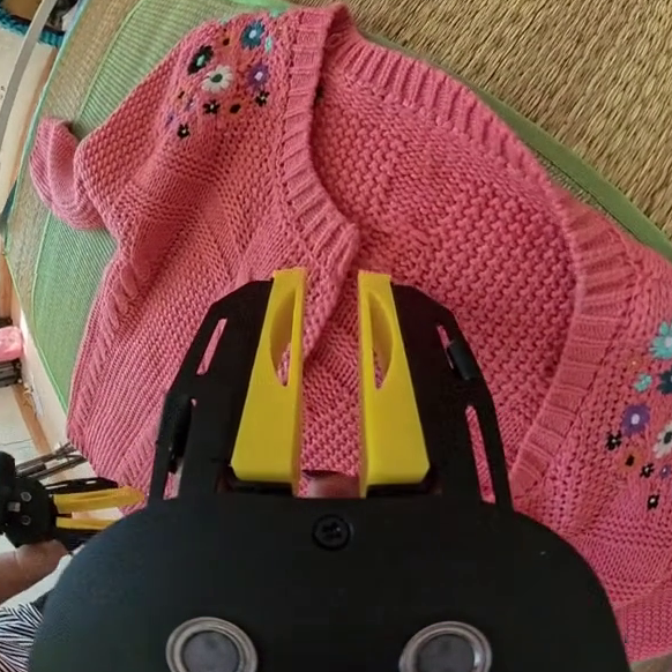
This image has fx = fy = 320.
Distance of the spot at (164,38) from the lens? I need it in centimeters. 21.7cm
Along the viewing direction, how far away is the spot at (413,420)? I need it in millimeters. 74mm
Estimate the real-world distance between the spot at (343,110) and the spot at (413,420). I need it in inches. 6.8in
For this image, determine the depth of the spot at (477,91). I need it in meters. 0.134m
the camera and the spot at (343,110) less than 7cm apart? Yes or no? No
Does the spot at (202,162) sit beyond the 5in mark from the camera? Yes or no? Yes
